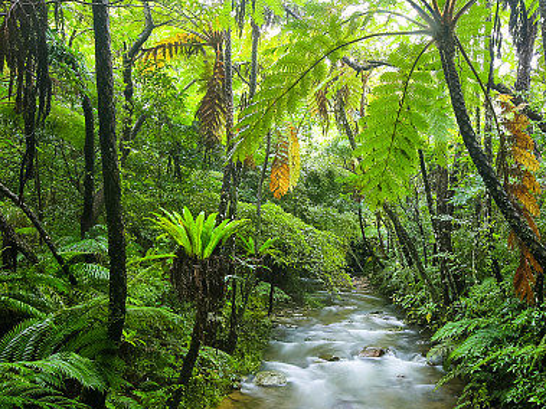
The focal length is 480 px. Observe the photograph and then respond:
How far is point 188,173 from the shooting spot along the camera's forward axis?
29.8 feet

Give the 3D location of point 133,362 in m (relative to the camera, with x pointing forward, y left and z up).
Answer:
(5.20, 1.45, -1.71)

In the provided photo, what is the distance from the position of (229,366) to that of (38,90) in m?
3.79

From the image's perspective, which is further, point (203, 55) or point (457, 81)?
point (203, 55)

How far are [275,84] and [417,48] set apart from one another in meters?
0.97

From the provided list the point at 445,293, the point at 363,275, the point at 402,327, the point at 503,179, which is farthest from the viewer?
the point at 363,275

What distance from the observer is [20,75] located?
3.76 metres

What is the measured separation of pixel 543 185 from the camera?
5.27 m

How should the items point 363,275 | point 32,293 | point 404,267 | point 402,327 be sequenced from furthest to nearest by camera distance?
point 363,275 → point 404,267 → point 402,327 → point 32,293

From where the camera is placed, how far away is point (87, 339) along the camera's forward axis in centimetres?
357

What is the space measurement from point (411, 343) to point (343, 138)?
25.4 ft

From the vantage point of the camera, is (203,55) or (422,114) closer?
(422,114)

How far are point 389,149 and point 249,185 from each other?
9.68 metres

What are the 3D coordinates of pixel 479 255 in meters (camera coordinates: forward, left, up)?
(6.65, -3.07, -0.76)

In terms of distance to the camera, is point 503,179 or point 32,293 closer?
point 503,179

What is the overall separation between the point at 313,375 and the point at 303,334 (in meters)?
2.36

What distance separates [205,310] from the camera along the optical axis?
17.3 ft

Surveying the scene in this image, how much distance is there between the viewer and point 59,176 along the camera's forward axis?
9.65m

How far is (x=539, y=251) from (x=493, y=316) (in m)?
3.34

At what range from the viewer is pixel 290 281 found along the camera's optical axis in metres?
12.8

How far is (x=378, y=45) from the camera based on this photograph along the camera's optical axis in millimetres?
4213

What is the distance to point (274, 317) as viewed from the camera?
34.7 ft

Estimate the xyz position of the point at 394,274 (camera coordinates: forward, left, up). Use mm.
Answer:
(12951, -3468, -1993)
